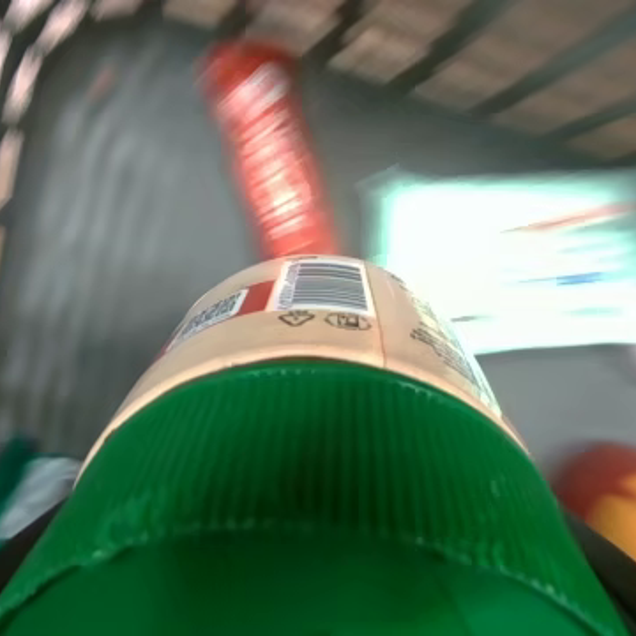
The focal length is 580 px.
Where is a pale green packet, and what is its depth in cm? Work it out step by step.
Location: (532, 253)
Endpoints: (514, 177), (514, 348)
Span in pixels = 348 − 177 = 171 px
Real span ≈ 7.4 cm
Distance from the camera = focal length × real span / span in pixels = 580 × 7.4 / 171 = 25.1 cm
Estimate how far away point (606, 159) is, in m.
0.254
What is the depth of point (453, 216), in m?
0.238
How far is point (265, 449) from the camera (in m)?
0.067
